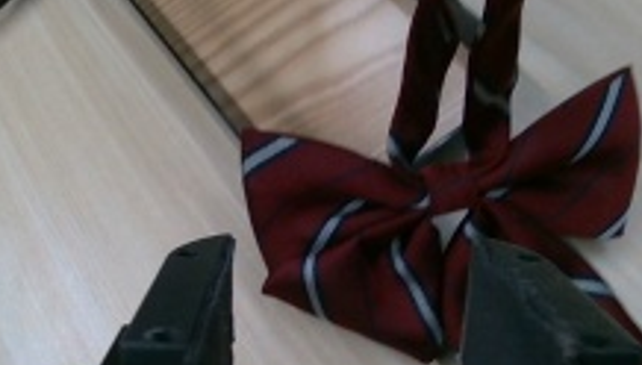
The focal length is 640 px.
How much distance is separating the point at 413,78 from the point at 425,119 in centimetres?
1.4

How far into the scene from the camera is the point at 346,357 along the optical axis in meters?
0.231

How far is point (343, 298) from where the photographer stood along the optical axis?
0.213 metres

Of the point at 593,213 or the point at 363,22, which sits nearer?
the point at 593,213

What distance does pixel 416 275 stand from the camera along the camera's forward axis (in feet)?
0.708

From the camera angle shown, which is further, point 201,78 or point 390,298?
point 201,78

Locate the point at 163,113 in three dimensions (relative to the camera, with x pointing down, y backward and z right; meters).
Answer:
(-0.030, -0.280, -0.069)

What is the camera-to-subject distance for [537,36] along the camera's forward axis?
0.276m

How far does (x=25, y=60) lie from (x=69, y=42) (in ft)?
0.074

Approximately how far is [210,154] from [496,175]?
120 millimetres

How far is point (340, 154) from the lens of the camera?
7.99 inches

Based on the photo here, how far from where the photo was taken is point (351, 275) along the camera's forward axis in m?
0.210

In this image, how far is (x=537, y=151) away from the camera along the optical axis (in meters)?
0.208

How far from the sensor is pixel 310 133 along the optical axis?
0.257 m

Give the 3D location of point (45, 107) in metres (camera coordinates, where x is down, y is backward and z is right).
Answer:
(-0.034, -0.288, -0.125)

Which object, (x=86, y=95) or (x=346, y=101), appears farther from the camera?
(x=86, y=95)

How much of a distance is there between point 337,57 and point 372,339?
116mm

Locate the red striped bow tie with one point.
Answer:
[446,225]
